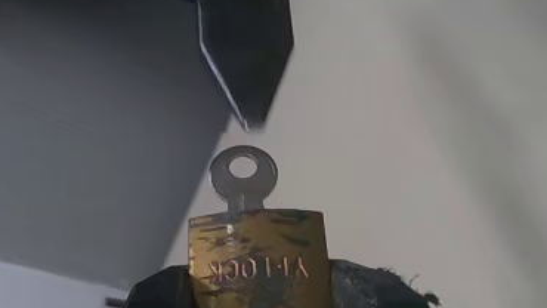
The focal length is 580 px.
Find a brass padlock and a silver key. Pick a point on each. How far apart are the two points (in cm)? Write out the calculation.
Brass padlock: pixel (259, 280), depth ≈ 9.2 cm
Silver key: pixel (244, 178), depth ≈ 10.9 cm
Offset across the image ≈ 1.8 cm
Depth offset = 10.9 − 9.2 = 1.7 cm
Total distance = √(offset across the image² + depth offset²) = √(1.8² + 1.7²) = 2.5 cm
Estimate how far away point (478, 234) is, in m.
0.223
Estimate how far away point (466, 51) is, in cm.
25.5
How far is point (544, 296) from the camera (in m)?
0.185
